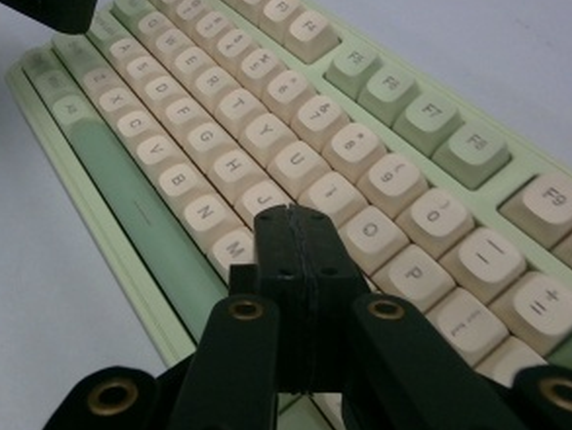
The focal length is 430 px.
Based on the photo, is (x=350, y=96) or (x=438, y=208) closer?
(x=438, y=208)

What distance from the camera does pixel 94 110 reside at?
0.611ft

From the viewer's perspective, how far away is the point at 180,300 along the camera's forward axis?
13.7cm

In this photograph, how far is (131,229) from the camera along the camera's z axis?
152 mm

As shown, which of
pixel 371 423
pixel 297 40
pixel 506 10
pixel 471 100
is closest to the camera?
pixel 371 423

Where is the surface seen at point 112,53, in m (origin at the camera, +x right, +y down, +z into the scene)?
(-0.084, -0.078, 0.198)

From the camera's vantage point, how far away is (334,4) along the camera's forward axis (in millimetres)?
247

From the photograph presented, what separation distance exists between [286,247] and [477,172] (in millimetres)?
87

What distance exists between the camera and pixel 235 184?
0.504ft

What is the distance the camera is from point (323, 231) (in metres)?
0.095

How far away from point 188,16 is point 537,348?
0.193 meters

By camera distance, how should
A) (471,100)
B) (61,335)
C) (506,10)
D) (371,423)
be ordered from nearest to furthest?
(371,423)
(61,335)
(471,100)
(506,10)

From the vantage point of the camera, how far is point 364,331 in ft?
0.213

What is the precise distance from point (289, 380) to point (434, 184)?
9.5 cm

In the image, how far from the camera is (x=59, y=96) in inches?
7.45

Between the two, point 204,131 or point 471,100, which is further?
point 471,100

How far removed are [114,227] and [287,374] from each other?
4.22 inches

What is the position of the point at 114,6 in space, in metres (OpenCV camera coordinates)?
(-0.092, -0.112, 0.219)

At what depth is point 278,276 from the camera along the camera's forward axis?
3.01 inches

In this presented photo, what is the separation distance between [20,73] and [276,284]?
0.685 ft

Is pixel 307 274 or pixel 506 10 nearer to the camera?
pixel 307 274

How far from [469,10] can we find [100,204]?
8.36 inches

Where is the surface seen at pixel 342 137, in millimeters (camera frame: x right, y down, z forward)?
(20, -28, 154)
